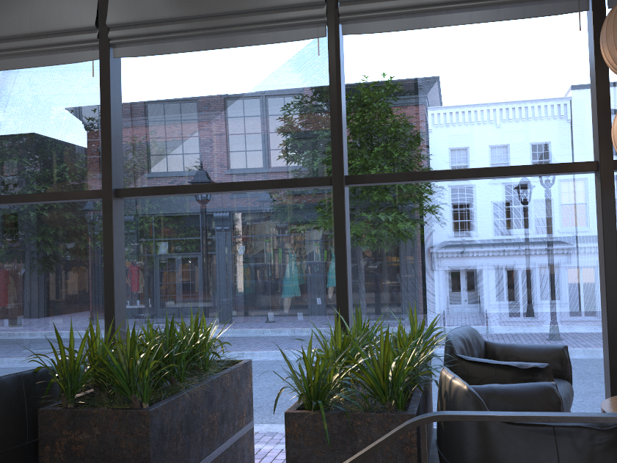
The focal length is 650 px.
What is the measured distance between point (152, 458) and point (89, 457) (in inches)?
14.7

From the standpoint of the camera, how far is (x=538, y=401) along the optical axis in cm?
366

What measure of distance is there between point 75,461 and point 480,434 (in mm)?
2288

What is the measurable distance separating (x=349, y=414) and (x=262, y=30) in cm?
348

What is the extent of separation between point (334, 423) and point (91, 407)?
4.71 feet

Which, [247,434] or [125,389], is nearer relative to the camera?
[125,389]

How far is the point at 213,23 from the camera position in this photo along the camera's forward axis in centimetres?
559

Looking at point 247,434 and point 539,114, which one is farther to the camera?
point 539,114

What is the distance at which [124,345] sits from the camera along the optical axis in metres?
4.30

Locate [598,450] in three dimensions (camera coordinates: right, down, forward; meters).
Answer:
(1.30, 0.98, 2.87)

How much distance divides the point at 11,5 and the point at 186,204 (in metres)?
16.2

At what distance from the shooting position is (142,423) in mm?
3662

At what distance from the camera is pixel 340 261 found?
208 inches

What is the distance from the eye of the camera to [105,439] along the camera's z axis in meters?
3.71

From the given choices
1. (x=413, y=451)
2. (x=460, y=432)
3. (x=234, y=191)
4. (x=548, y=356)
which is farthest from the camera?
(x=234, y=191)

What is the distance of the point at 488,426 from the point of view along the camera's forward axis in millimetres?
2938

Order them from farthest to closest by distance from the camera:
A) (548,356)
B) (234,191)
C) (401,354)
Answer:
1. (234,191)
2. (548,356)
3. (401,354)

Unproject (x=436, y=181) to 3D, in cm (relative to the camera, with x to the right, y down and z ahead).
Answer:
(105, -41, 530)

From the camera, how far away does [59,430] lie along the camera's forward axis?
3776 millimetres

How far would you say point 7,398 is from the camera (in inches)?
149

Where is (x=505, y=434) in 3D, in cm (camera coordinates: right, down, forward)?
(89, 92, 292)

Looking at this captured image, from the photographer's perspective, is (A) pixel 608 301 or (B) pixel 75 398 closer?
(B) pixel 75 398

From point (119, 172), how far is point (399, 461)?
3779 mm
